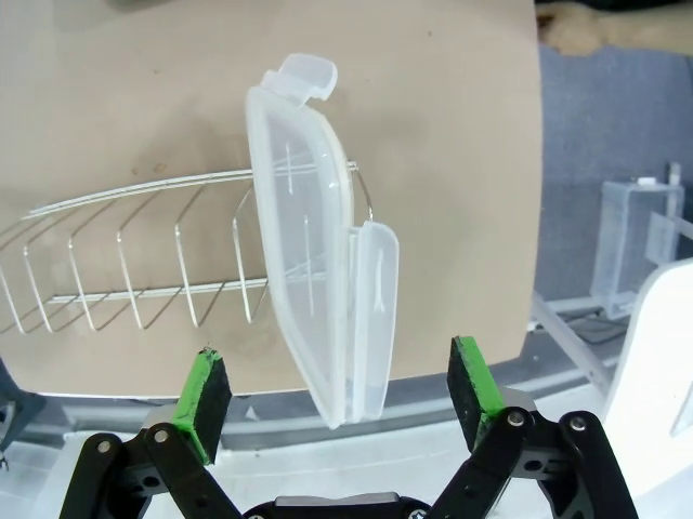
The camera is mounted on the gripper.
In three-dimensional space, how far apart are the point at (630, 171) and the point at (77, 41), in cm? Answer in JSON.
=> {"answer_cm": 169.0}
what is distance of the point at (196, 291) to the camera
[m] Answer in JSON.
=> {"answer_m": 0.318}
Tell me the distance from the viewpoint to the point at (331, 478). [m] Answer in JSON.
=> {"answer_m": 1.319}
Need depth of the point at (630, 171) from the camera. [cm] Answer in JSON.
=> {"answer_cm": 124.0}
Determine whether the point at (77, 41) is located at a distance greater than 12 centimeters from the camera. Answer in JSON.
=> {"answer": true}
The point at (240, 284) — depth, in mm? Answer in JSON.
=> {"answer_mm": 320}
